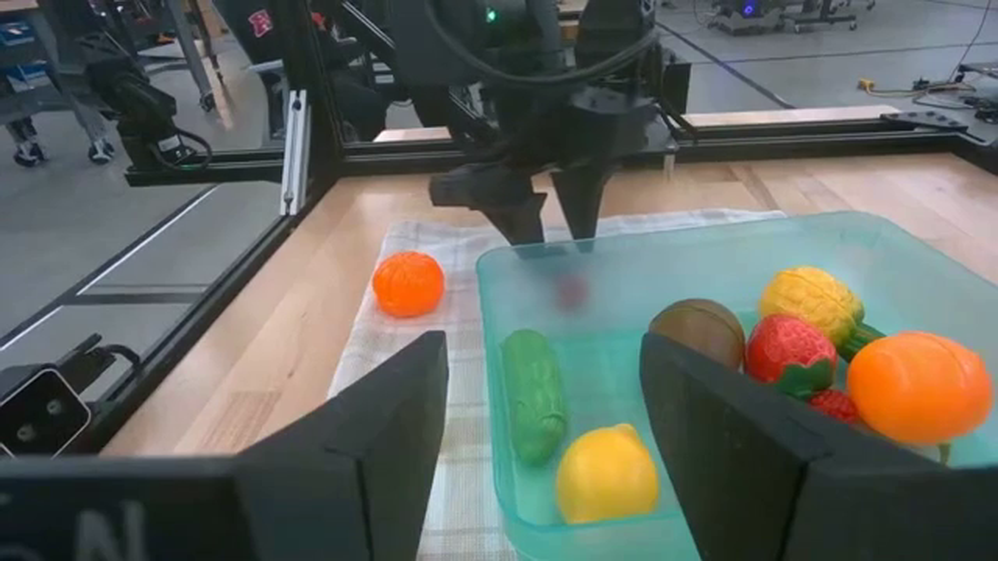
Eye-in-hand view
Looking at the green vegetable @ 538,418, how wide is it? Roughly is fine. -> ~3 centimeters
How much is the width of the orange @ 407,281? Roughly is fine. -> ~5 centimeters
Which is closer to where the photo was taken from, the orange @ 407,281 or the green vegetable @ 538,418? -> the green vegetable
